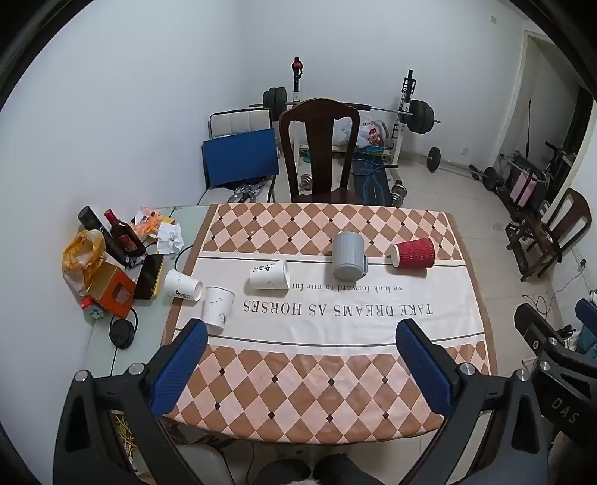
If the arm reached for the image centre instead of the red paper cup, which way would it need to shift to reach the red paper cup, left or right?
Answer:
Right
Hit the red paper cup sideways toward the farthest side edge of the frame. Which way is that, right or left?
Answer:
Left
